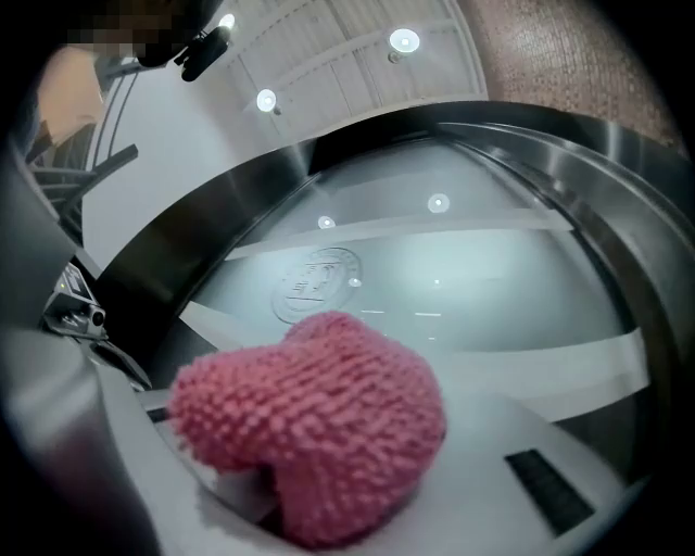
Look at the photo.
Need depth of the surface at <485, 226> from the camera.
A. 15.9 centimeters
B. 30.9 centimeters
A.
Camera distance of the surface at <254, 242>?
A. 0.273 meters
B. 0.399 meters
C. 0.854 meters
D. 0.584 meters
B.
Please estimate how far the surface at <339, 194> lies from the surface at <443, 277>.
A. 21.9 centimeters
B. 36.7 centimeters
B.
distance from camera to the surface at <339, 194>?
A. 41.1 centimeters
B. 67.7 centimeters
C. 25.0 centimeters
A.
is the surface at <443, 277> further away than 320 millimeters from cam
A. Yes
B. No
B.
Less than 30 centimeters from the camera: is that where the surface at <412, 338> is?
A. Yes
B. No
A.
